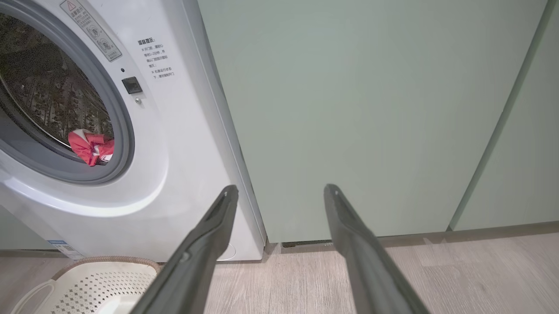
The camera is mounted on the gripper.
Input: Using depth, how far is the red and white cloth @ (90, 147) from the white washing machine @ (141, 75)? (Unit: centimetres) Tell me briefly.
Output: Somewhere around 31.3 centimetres.
